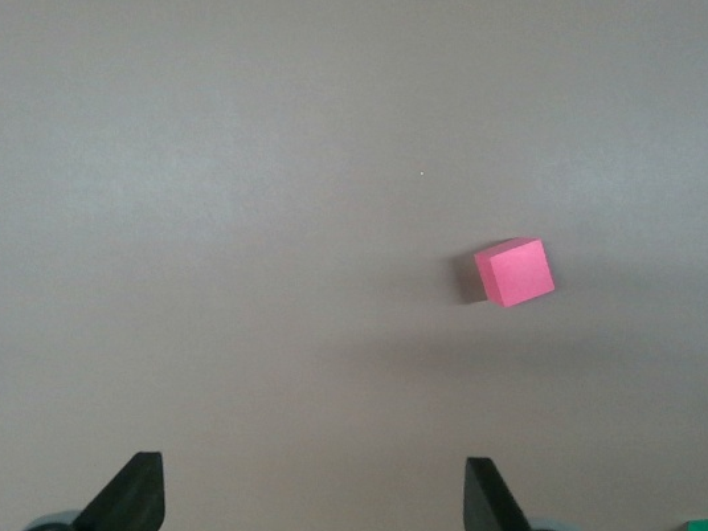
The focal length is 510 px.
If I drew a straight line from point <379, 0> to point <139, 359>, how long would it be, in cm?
50.3
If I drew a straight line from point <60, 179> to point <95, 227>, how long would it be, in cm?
6.6
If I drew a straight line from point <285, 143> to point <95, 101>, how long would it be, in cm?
21.9
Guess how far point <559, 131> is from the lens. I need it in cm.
61.1
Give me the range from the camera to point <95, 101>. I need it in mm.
584
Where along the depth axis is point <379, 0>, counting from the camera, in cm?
59.0
